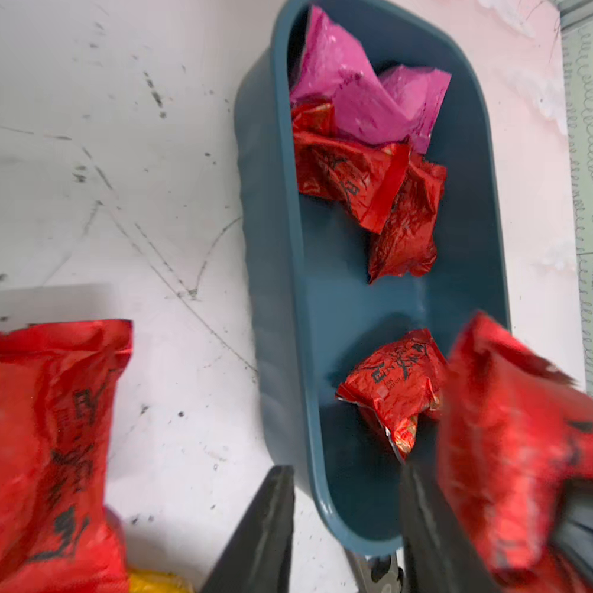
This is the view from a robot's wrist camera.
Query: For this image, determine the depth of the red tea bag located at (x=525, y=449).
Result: 0.092 metres.
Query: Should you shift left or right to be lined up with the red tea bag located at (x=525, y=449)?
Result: Right.
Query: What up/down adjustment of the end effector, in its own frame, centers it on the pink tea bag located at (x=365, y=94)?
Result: Up: 0.067 metres.
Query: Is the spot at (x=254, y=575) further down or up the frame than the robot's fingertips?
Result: Down.
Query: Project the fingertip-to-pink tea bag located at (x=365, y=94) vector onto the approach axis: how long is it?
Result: 0.155 metres.
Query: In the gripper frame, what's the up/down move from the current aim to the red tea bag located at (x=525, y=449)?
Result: Up: 0.010 metres.
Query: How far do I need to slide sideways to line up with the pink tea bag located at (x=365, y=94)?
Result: Right: 0.009 metres.
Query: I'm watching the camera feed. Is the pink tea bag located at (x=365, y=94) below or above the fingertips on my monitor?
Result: Above.
